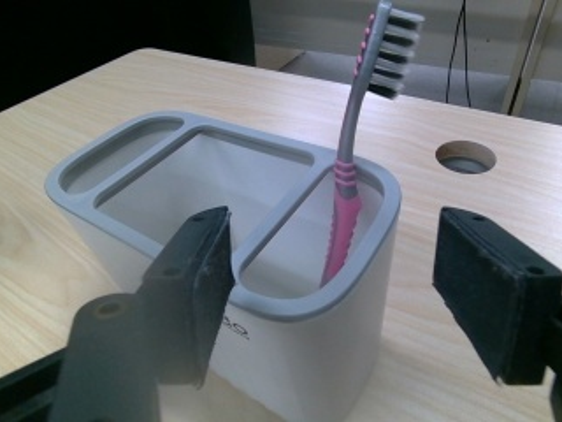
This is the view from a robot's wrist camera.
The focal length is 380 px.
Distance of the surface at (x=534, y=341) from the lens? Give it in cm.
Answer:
7
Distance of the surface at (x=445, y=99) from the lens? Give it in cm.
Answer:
150
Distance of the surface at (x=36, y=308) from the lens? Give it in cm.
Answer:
27
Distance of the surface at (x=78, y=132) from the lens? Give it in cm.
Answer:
45
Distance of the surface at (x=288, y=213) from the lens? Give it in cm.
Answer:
14
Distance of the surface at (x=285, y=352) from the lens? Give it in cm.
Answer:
12
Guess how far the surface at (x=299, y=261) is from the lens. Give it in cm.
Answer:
22
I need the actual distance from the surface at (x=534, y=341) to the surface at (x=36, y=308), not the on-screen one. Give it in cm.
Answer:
30
